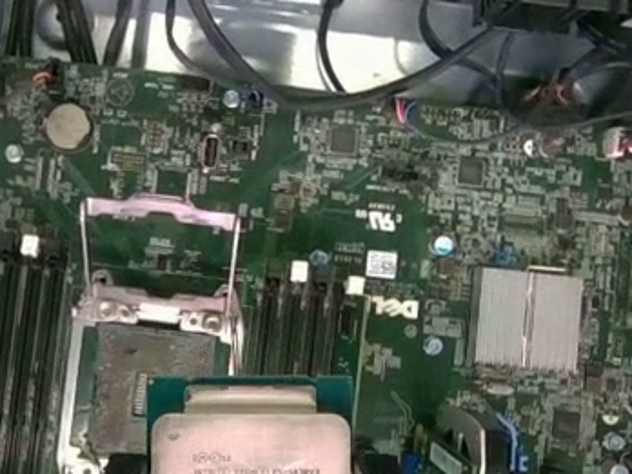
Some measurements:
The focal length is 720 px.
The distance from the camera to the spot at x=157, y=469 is 15.2 cm.
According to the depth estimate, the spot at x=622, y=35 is 26.9 cm from the camera.
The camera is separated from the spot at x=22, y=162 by 30.7 cm.
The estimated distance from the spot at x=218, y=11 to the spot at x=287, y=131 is 6.8 cm.
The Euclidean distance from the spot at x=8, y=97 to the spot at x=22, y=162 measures 3.0 cm.
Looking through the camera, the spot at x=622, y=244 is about 34.1 cm away.
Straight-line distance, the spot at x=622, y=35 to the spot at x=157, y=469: 22.0 cm.
